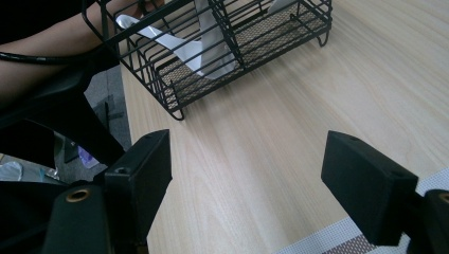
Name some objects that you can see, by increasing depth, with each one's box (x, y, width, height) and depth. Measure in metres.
black wire basket: [85, 0, 246, 120]; 0.250 m
white plastic spoon: [116, 15, 119, 64]; 0.250 m

